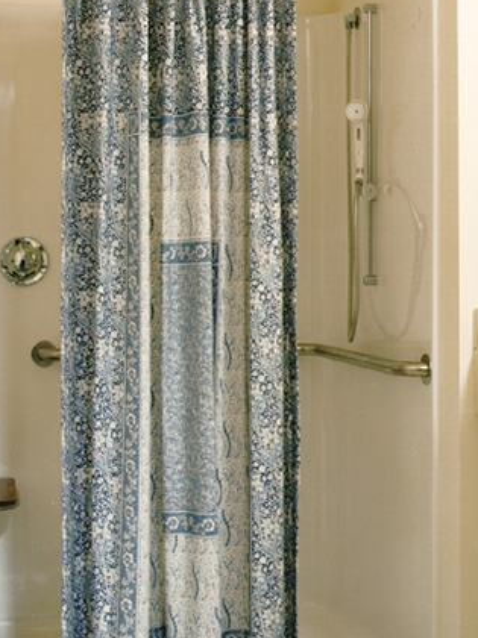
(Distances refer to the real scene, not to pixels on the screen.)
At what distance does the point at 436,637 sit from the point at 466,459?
45 centimetres

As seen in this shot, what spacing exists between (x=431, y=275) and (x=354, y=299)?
1.42 feet

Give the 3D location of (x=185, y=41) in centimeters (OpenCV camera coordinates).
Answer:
(-12, -64, 281)

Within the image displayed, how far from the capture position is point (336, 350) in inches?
136

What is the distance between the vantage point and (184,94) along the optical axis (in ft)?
9.21

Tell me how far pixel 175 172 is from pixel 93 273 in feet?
0.98

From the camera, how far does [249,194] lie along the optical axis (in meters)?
2.82

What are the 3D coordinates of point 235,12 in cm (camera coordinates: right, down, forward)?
(-1, -71, 283)

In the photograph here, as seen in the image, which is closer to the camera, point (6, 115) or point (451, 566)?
point (451, 566)

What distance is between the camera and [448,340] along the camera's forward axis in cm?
292

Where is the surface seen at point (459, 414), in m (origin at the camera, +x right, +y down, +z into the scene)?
(0.52, 0.23, 2.90)

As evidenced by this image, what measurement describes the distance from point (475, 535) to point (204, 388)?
738 millimetres

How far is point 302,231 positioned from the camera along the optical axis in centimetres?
372

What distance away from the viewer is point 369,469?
3.42 m

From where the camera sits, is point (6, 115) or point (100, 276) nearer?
point (100, 276)

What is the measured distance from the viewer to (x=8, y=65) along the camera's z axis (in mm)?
3468

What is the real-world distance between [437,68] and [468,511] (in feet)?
3.48

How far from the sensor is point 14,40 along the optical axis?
3470mm

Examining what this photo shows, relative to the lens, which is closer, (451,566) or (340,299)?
(451,566)

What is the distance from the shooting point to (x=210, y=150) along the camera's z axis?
2.82 m

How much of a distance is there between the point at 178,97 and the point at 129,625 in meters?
1.21
